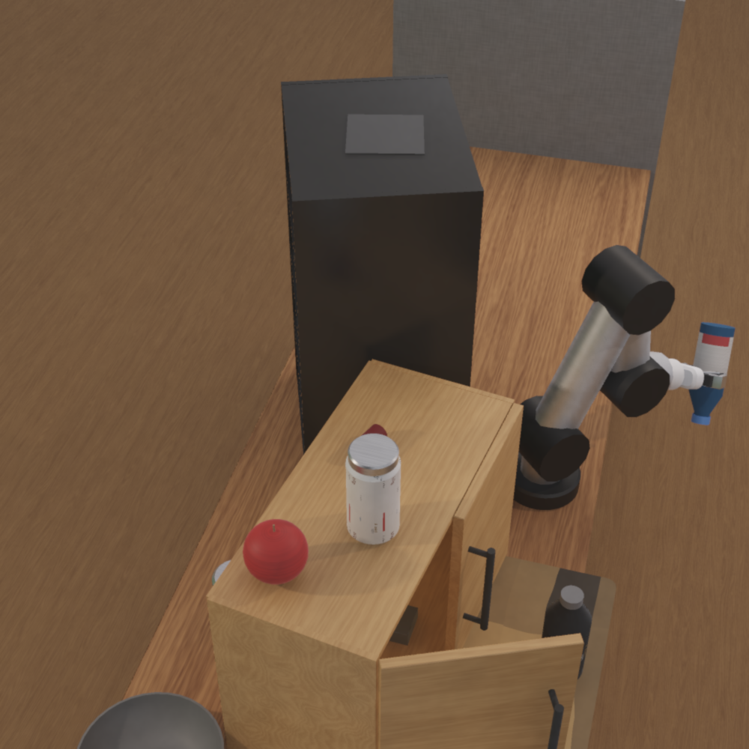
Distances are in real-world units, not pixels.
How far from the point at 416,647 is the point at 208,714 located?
308mm

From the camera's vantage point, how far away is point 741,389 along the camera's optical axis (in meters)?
3.09

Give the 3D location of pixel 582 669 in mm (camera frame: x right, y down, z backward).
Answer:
(287, 407, -1679)

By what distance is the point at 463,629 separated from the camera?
5.520 ft

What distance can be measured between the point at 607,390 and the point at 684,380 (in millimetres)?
158

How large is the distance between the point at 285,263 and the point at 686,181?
132.0cm

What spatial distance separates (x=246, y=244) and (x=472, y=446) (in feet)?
6.91

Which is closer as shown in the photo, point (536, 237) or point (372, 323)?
point (372, 323)

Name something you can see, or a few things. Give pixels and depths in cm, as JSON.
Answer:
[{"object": "bottle", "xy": [710, 361], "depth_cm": 198.2}, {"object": "jar", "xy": [373, 488], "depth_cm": 139.3}]

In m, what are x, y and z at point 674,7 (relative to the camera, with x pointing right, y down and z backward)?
(0.605, -0.741, -2.455)

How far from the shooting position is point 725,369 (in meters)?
1.99

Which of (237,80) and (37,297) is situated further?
(237,80)

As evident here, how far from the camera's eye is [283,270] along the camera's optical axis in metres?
3.48

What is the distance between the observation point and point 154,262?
3510 millimetres

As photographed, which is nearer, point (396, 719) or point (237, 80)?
point (396, 719)

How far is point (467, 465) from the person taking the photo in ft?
5.13

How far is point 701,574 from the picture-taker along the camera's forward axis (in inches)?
103.67

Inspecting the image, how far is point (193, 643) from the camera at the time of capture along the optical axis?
1.73m
